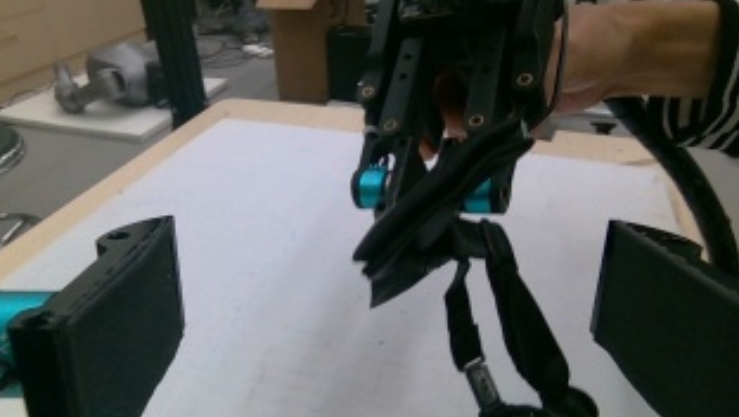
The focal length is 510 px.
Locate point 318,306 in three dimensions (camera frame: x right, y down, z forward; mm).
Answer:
(-37, 70, 363)

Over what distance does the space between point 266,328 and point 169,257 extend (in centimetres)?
26.9

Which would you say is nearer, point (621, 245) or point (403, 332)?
point (621, 245)

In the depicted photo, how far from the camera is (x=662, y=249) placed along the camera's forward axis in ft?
0.273

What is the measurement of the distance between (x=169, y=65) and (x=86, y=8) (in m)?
1.936

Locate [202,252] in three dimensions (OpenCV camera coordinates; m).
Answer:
(-0.139, 0.036, 0.416)

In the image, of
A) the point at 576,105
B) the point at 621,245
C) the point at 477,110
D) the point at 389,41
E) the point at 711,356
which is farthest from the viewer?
the point at 576,105

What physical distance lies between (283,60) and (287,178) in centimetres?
190.1

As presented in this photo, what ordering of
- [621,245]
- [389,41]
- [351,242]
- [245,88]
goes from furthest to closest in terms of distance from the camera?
[245,88] > [351,242] > [389,41] > [621,245]

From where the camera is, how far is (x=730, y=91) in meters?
0.277

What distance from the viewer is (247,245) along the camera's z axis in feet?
1.392

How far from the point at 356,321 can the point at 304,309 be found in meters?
0.039

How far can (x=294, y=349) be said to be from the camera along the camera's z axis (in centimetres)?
33.0

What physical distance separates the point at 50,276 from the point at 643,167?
1.848ft

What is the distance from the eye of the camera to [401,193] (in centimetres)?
18.2

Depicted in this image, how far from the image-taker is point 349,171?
53.3 centimetres

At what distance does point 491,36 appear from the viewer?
0.664 feet

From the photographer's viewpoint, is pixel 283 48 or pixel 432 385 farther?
pixel 283 48

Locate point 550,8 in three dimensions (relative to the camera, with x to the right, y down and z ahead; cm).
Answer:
(6.9, -7.6, 20.1)

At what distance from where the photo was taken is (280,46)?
2251 mm

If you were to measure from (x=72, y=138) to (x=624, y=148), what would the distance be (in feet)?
7.135

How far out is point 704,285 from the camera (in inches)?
2.86

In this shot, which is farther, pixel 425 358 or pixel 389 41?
pixel 425 358
